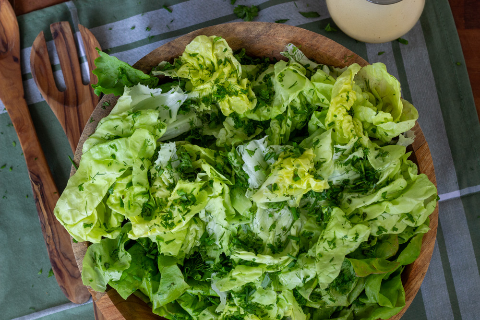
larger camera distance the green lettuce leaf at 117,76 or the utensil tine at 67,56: the utensil tine
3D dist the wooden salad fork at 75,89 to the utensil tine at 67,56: 3.3 cm
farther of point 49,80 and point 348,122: point 49,80
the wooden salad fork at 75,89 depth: 46.6 cm
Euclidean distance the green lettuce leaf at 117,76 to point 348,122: 18.6 cm
